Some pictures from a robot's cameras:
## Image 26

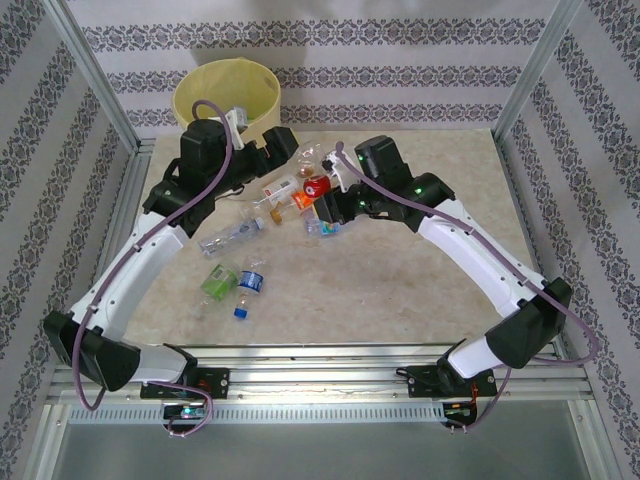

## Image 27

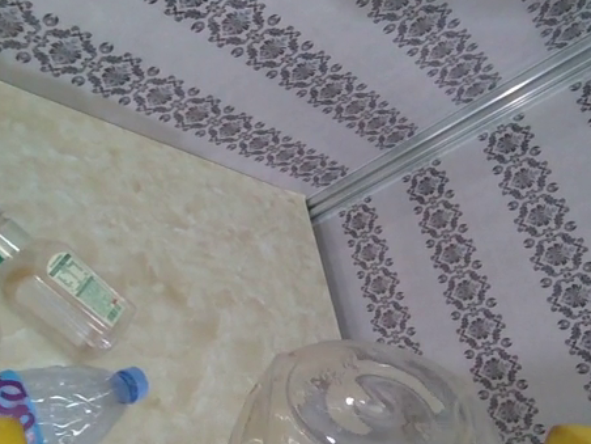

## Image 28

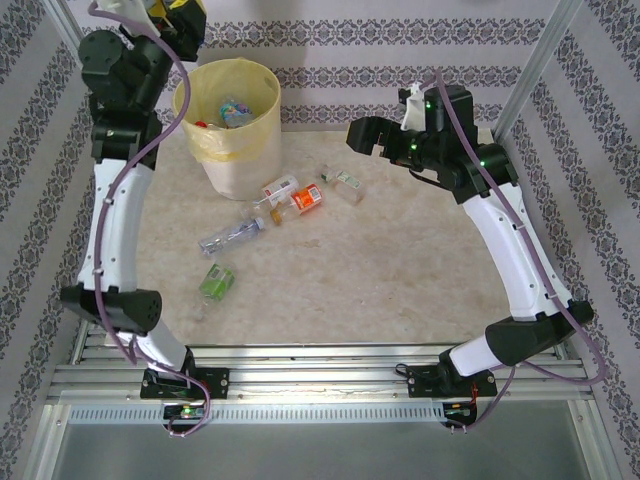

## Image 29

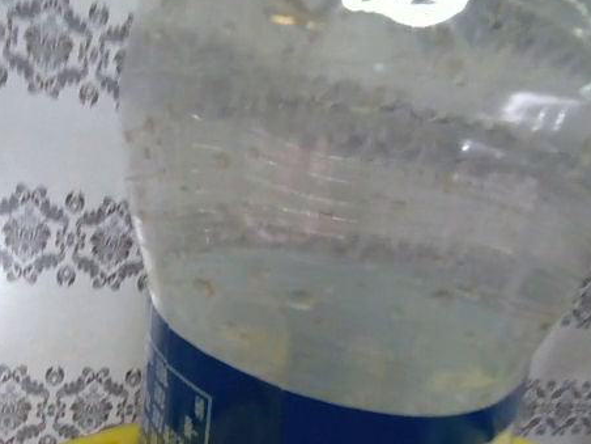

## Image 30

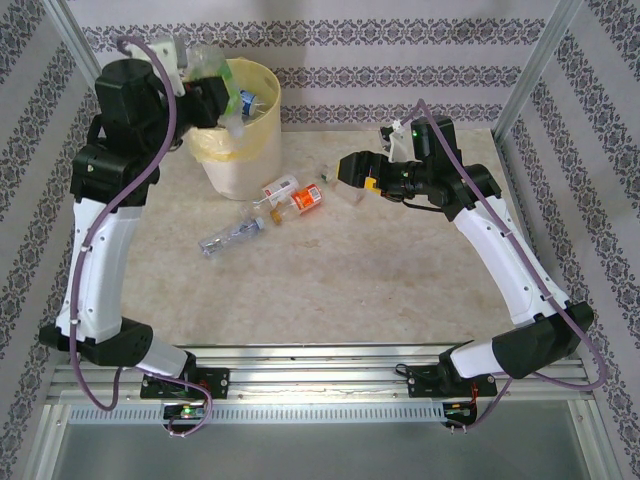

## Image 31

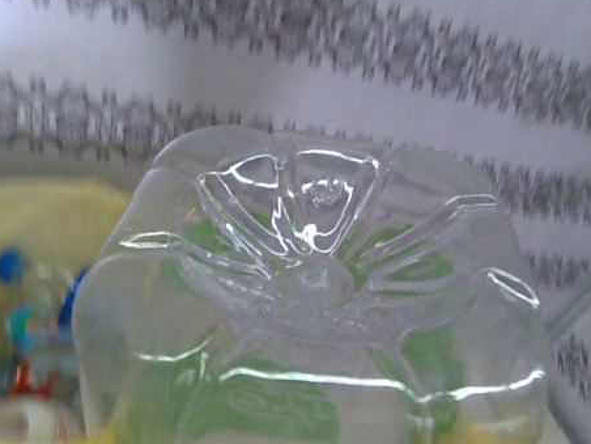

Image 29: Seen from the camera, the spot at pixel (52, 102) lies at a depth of thirty-seven centimetres.
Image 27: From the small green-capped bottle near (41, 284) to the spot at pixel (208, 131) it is thirty-five centimetres.
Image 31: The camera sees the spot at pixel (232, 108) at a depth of fifty-one centimetres.
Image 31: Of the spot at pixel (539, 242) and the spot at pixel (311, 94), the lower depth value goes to the spot at pixel (311, 94).
